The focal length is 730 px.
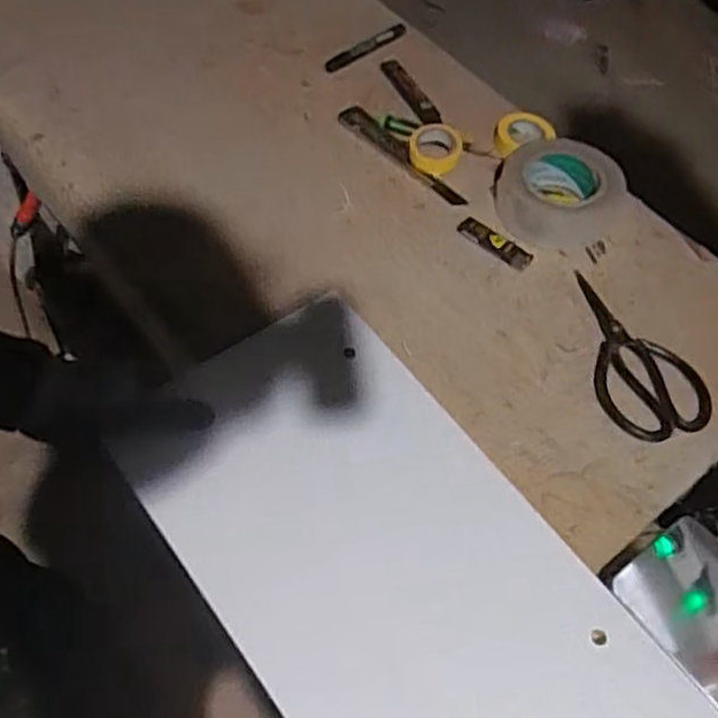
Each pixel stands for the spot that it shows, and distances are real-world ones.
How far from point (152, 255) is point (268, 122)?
0.23 meters

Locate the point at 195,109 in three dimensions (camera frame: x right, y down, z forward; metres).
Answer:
(-0.187, -0.285, 0.849)

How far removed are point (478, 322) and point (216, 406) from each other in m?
0.27

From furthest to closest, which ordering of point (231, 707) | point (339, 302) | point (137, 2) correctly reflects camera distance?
point (231, 707), point (137, 2), point (339, 302)

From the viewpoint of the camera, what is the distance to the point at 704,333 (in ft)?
2.42

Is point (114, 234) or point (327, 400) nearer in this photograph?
point (327, 400)

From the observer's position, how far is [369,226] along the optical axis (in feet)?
2.56

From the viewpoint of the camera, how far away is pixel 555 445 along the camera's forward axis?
2.140ft

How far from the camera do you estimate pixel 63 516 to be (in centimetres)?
60.0

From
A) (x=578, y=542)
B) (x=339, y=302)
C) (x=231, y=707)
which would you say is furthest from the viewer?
(x=231, y=707)

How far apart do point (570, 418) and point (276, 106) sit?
0.49 metres

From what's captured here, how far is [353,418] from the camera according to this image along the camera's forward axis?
0.61 meters

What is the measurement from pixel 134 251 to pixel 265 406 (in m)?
0.25

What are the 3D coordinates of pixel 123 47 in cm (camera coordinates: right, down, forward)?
(-27.4, -36.2, 86.3)

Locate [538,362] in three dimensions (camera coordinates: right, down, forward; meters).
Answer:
(0.169, 0.004, 0.698)

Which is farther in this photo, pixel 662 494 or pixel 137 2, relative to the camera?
pixel 137 2

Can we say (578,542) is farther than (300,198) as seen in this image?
No

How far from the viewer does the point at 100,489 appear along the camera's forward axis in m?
0.60

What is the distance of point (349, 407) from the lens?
2.032 ft

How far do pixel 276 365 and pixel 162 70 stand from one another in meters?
0.43

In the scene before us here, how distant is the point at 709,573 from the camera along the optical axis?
88.8cm

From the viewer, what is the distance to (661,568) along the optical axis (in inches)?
37.03

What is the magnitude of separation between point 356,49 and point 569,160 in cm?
30.6
